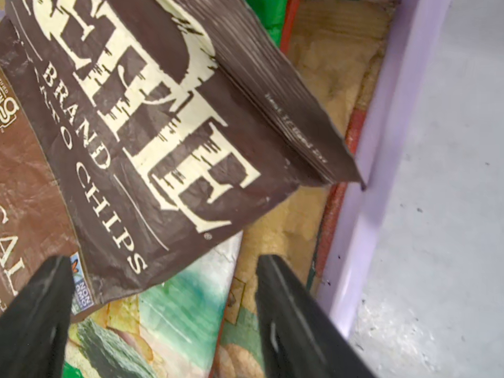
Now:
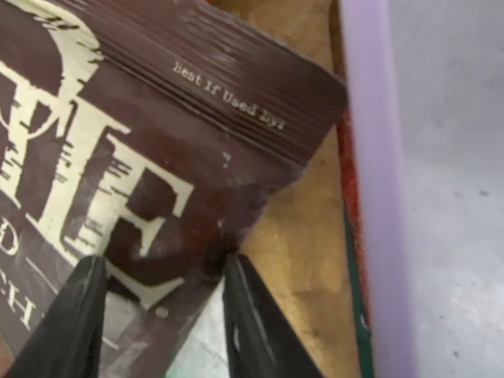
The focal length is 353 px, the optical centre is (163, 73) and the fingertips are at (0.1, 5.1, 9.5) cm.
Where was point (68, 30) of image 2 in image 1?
[194, 35]
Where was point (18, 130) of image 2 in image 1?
[136, 93]
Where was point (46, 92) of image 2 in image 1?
[171, 78]
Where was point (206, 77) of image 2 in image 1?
[285, 112]
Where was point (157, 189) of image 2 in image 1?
[234, 167]
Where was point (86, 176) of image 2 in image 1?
[184, 144]
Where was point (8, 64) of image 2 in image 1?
[144, 47]
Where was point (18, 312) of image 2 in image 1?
[92, 203]
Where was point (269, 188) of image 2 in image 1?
[305, 186]
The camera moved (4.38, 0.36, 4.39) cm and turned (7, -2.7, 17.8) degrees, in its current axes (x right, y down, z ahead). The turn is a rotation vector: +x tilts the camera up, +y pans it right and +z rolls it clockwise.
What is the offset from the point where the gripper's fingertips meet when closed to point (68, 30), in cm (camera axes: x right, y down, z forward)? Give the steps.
Same point in image 1: (194, 35)
Lens distortion: small
Without the rotation = (194, 35) rotated by (-7, 2.7, -17.8) degrees = (204, 67)
Disparity in x = 204 - 68 = 136 px
Pixels from centre = 204 - 163 = 41 px
Depth = (focal length * move right - pixels from centre * move ahead) / disparity = (353 * 4.38 - 41 * 4.39) / 136 = (1546.14 - 179.99) / 136 = 1366.15 / 136 = 10.0 cm
Right of the camera = (x - centre x) * depth / focal length = (68 - 163) * 10.0 / 353 = -2.7 cm
Down from the camera = (y - centre y) * depth / focal length = (30 - 73) * 10.0 / 353 = -1.2 cm
Offset = (right, down, depth) - fingertips = (-2.7, -1.2, 10.0) - (0.1, 5.1, 9.5) = (-2.8, -6.3, 0.5) cm
Would closing now pinch that exact spot? no
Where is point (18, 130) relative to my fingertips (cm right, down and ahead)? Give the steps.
Same point in image 1: (136, 93)
Lens distortion: small
Without the rotation = (136, 93) rotated by (-7, 2.7, -17.8) degrees = (166, 141)
Disparity in x = 166 - 18 = 148 px
Pixels from centre = 166 - 163 = 3 px
Depth = (focal length * move right - pixels from centre * move ahead) / disparity = (353 * 4.38 - 3 * 4.39) / 148 = (1546.14 - 13.17) / 148 = 1532.97 / 148 = 10.4 cm
Right of the camera = (x - centre x) * depth / focal length = (18 - 163) * 10.4 / 353 = -4.3 cm
Down from the camera = (y - centre y) * depth / focal length = (130 - 73) * 10.4 / 353 = 1.7 cm
Offset = (right, down, depth) - fingertips = (-4.3, 1.7, 10.4) - (0.1, 5.1, 9.5) = (-4.4, -3.4, 0.9) cm
Would closing now pinch that exact spot? no
